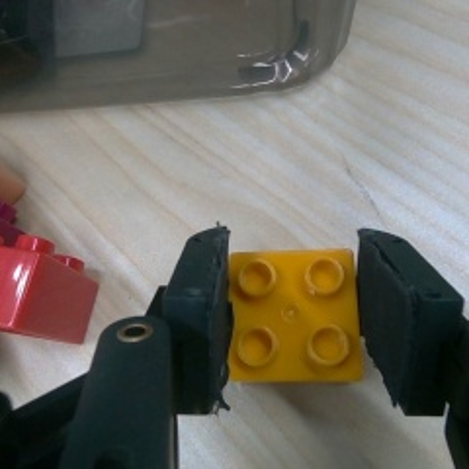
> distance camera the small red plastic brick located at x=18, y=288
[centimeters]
9.9 cm.
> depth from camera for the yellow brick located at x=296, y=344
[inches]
3.6 in.
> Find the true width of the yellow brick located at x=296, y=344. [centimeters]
2.7 cm.
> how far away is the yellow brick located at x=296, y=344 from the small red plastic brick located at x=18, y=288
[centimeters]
6.5 cm.
